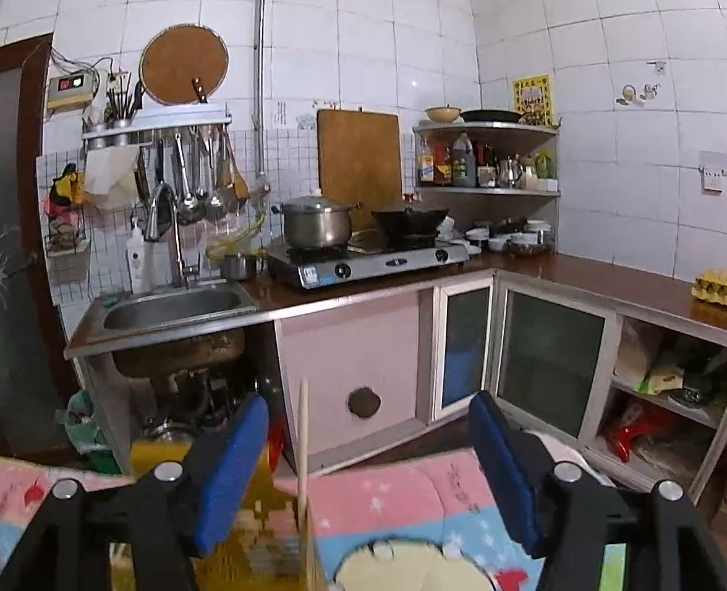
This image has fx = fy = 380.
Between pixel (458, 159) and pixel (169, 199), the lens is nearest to pixel (169, 199).
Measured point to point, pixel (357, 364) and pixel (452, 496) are 0.96 meters apart.
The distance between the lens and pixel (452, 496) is 0.36 meters.
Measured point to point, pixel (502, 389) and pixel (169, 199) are 1.54 meters apart.
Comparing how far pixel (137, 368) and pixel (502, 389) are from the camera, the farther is pixel (502, 389).
